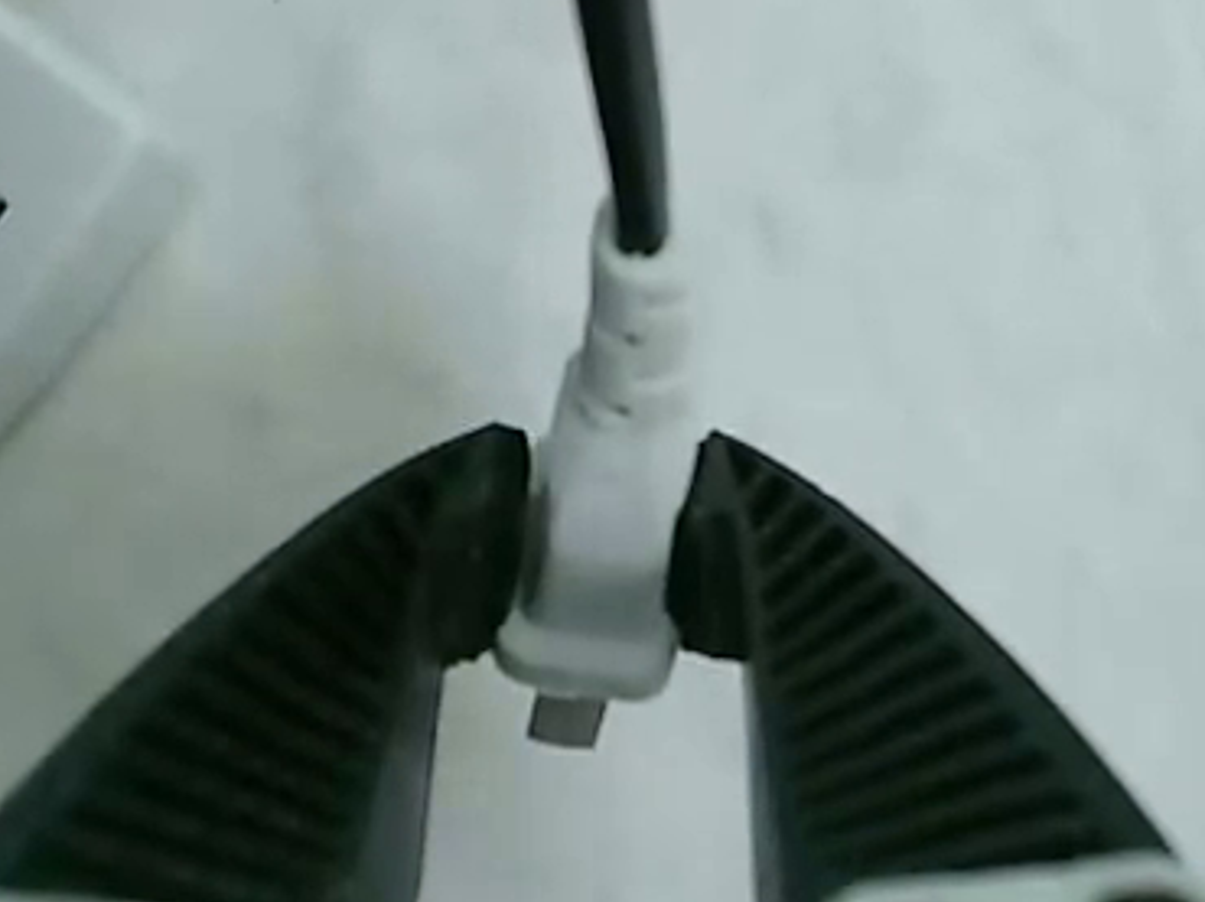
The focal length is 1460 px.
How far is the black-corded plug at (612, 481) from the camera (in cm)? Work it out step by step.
Actual size: about 1.3 cm
Edges: (538, 466), (684, 497)
Apparent size = sqrt((684 - 538)^2 + (497 - 466)^2) = 149 px
Distance from the camera = focal length * actual size / apparent size = 1460 * 1.3 / 149 = 12.7 cm
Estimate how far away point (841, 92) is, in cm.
17.7
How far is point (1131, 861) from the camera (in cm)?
8.3
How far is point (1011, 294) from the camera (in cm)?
17.4
